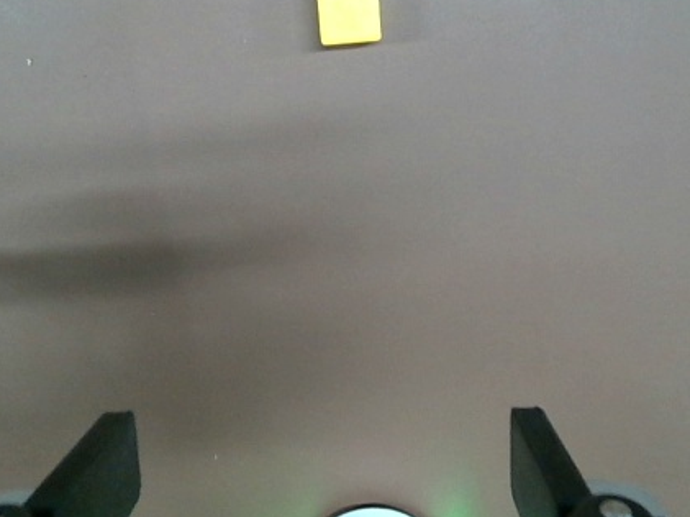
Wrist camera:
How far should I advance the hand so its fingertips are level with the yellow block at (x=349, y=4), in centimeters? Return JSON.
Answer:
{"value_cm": 38.1}
